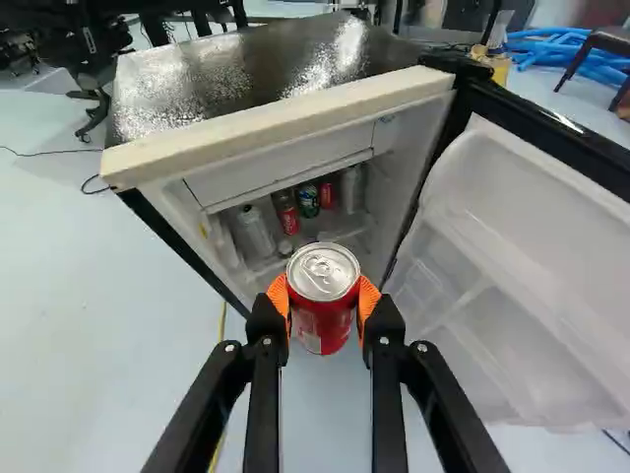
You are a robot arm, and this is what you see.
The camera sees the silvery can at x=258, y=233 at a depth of 55.0 centimetres.
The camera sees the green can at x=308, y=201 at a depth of 63.8 centimetres.
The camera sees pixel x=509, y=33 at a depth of 236.3 centimetres.
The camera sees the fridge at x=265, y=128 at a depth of 25.5 centimetres.
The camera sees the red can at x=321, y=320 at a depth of 17.3 centimetres.
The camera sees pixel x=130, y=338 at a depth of 90.9 centimetres.
